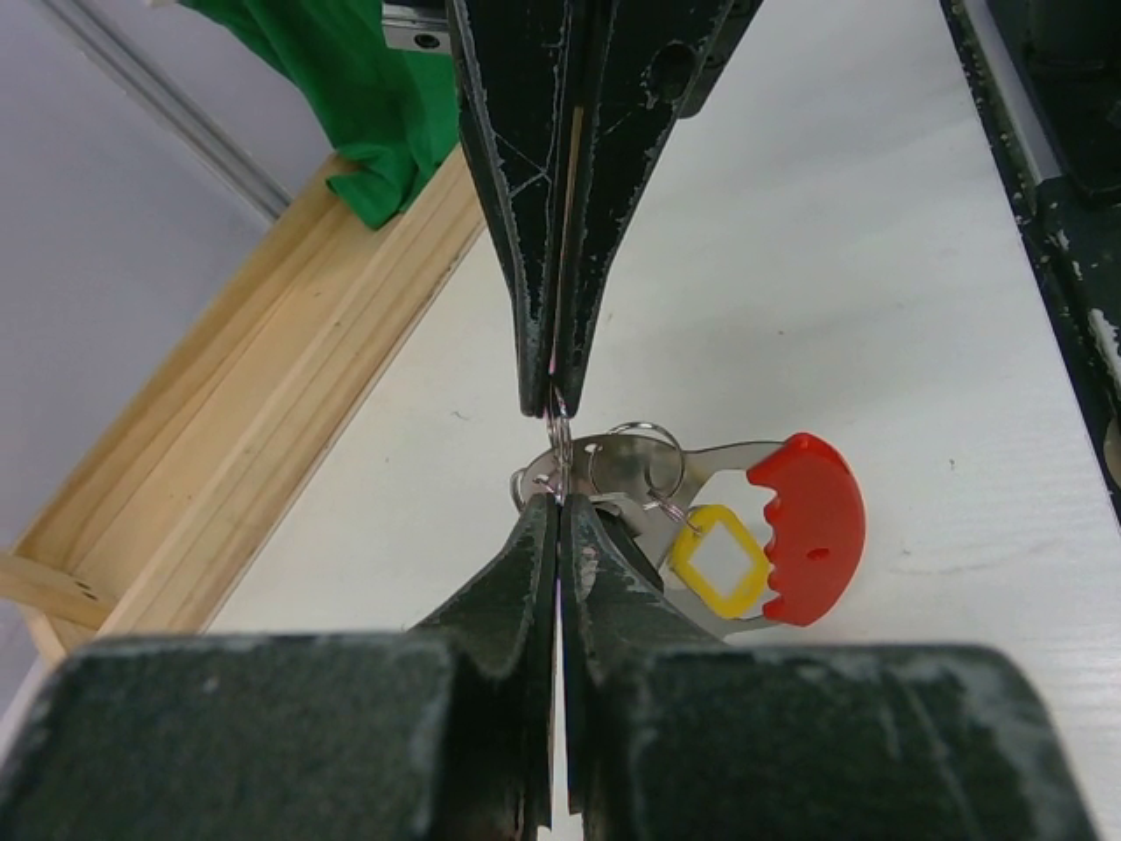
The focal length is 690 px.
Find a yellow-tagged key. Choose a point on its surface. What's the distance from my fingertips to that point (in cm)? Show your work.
Where the fingertips would meet: at (560, 507), depth ≈ 14.9 cm
Yellow-tagged key: at (729, 605), depth ≈ 19.6 cm
Forward = object depth − fingertip depth = 19.6 − 14.9 = 4.7 cm
Right of the fingertips ≈ 4.8 cm
Down from the fingertips ≈ 3.4 cm
Straight-line distance = √(forward² + right² + down²) = √(4.7² + 4.8² + 3.4²) = 7.5 cm
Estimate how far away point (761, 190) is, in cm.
40.0
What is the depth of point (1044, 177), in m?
0.304
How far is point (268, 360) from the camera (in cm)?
60.1
